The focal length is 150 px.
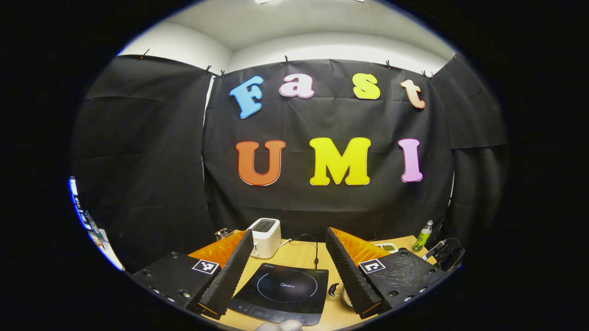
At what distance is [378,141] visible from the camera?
2.426 feet

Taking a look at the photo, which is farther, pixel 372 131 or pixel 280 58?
pixel 280 58

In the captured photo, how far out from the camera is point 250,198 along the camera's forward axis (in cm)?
83.2

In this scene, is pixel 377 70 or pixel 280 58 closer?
pixel 377 70

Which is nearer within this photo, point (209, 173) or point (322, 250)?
point (322, 250)

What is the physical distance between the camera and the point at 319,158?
79.6cm

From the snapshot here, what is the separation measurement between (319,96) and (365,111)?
29.4 centimetres

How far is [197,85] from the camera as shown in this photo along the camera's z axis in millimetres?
722

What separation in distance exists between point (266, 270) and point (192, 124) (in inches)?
38.86

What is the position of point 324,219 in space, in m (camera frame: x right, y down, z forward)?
(0.171, 0.350, 0.779)

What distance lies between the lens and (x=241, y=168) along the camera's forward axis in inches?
33.12

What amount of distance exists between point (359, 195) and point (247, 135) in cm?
76.9

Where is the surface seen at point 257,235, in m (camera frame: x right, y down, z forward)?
(-0.148, 0.319, 0.521)

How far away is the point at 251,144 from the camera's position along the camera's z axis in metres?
0.841

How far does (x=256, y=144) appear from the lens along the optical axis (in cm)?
83.8

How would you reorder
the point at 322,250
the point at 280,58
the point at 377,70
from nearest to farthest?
the point at 322,250
the point at 377,70
the point at 280,58

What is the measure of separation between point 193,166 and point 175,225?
43.5 centimetres

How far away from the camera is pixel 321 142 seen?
0.796 meters

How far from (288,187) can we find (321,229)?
344mm

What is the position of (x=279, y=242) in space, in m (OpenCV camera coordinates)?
(-0.076, 0.448, 0.654)

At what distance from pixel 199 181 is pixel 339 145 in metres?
0.890

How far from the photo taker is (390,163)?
2.339 ft

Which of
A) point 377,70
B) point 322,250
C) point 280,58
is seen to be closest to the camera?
point 322,250
